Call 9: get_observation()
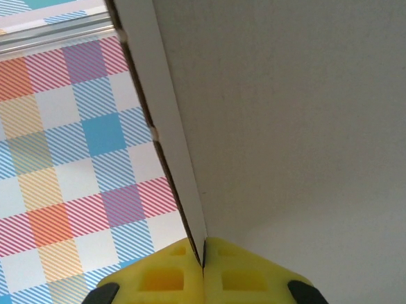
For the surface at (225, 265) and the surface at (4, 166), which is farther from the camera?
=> the surface at (4, 166)
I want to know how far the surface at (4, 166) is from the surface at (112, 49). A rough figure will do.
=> approx. 37 cm
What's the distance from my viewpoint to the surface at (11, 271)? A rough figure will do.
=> approx. 62 cm
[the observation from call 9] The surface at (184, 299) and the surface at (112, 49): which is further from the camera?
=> the surface at (112, 49)
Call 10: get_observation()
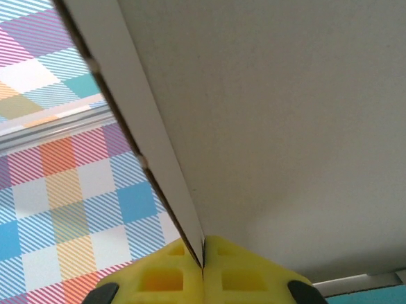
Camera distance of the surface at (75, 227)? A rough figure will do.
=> approx. 67 cm
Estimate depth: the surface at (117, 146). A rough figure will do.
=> approx. 71 cm
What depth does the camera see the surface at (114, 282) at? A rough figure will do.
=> approx. 6 cm
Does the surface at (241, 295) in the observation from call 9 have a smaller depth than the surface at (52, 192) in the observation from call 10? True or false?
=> true
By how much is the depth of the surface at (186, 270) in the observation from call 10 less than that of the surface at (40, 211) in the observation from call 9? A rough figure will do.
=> 56 cm
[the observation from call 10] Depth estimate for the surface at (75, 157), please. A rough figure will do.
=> approx. 70 cm
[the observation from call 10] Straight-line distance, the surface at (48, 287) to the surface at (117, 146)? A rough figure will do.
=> approx. 37 cm
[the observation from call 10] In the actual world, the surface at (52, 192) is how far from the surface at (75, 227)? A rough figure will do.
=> approx. 11 cm
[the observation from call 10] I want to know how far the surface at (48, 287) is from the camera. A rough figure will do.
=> approx. 64 cm
